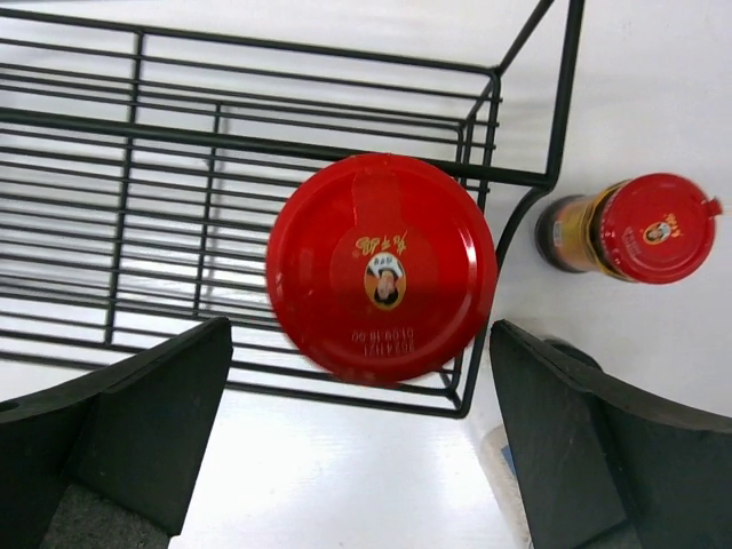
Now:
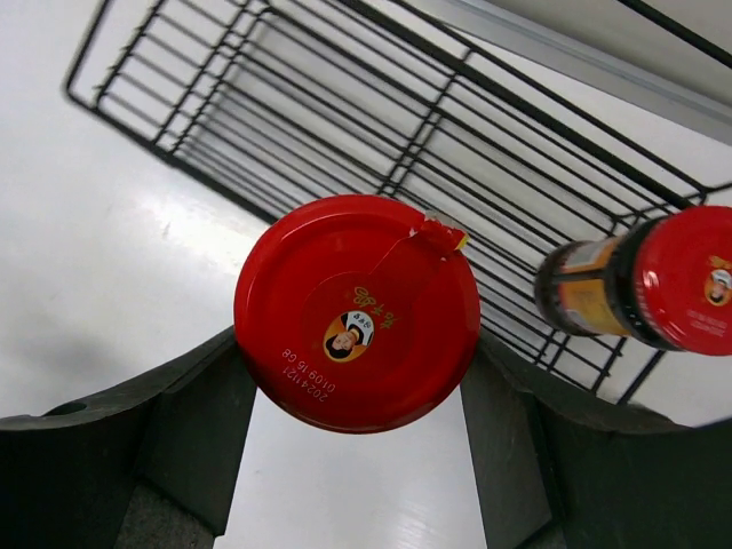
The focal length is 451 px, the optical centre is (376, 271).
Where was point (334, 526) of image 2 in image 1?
out of view
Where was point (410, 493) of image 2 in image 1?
[368, 510]
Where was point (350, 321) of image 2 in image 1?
moved
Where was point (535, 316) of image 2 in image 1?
hidden
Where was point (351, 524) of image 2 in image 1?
out of view
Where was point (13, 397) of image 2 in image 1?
out of view
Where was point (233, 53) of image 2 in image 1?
out of view
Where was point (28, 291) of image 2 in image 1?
out of view
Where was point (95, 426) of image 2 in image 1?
on the gripper
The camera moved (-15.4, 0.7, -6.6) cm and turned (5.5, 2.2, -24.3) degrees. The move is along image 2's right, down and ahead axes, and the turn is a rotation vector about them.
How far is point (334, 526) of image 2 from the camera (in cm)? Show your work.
Match in image 1: out of view, so can't triangulate
Estimated depth: about 45.0 cm
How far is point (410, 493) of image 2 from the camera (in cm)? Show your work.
Match in image 1: (368, 510)
Lens distortion: small
Corrected for the turn = (368, 510) rotated by (-5.5, -2.2, 24.3) degrees = (237, 539)
Parallax in x = 237 - 410 = -173 px
Pixels from centre = 237 - 376 = -139 px
Depth = (focal length * move right - pixels from centre * move ahead) / parallax = (451 * (-15.4) - (-139) * (-6.6)) / (-173) = (-6945.4 - 917.4) / (-173) = -7862.8 / (-173) = 45.4 cm
